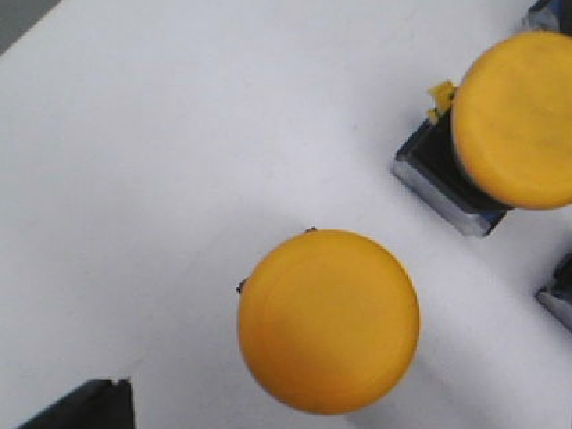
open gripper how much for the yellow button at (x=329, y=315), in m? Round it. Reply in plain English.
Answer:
The real-world width of the yellow button at (x=329, y=315) is close to 0.04 m.
